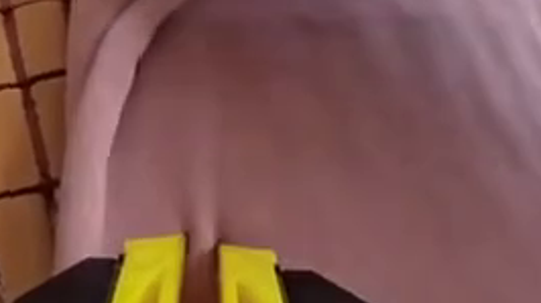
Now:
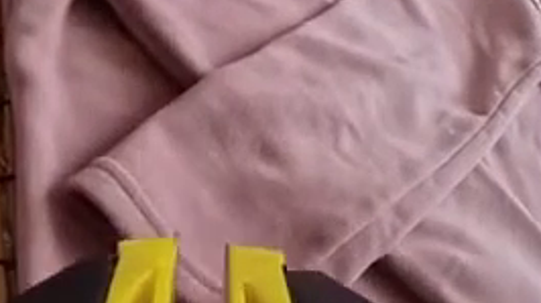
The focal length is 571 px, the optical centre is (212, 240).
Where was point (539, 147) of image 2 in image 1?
out of view
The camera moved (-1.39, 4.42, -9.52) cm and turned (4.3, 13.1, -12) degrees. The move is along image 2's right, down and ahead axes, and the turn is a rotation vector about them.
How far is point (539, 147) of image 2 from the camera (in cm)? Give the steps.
Match in image 1: out of view, so can't triangulate
Depth: about 42.0 cm
